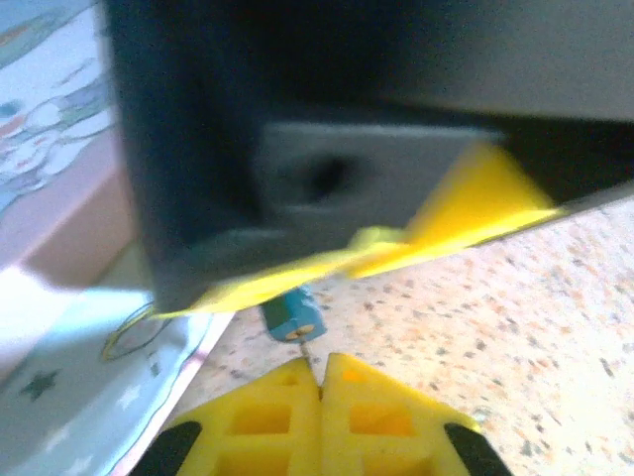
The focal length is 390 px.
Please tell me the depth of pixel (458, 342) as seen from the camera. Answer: Around 5.0 in
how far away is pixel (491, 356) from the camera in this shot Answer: Around 4.9 in
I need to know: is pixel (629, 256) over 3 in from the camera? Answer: Yes
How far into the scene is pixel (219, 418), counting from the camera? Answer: Around 2.5 in
